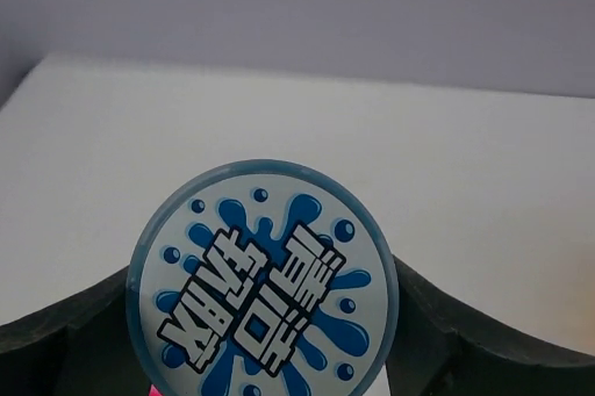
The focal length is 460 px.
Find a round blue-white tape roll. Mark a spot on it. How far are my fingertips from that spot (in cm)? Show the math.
Where the fingertips would meet: pixel (271, 263), depth ≈ 14.9 cm
Round blue-white tape roll: pixel (262, 282), depth ≈ 10.1 cm
Forward = object depth − fingertip depth = 10.1 − 14.9 = -4.8 cm
Right of the fingertips ≈ 0.0 cm
Down from the fingertips ≈ -0.2 cm
Straight-line distance = √(forward² + right² + down²) = √((-4.8)² + 0.0² + (-0.2)²) = 4.8 cm
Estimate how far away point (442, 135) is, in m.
0.483
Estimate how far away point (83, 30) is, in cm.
73.7
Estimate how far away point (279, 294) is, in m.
0.101
